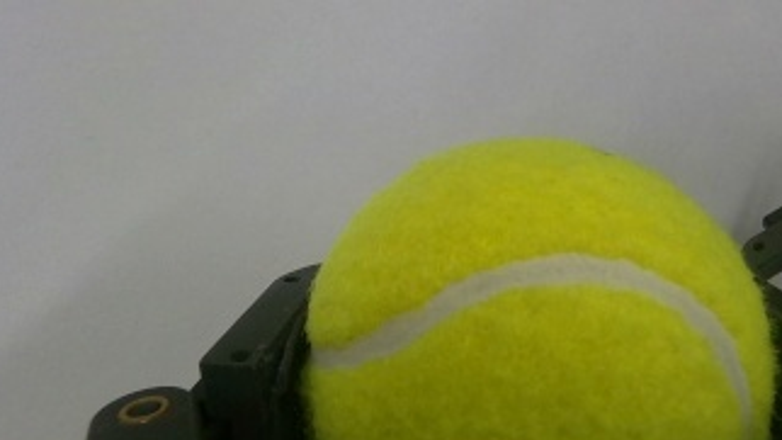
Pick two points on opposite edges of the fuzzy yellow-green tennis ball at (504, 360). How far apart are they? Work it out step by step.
Physical span ≈ 6.2 cm
Endpoints: (312, 360), (773, 360)
Apparent span = 773 - 312 = 461 px
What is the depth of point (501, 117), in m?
0.186
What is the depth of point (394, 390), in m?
0.063
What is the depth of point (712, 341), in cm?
6.3
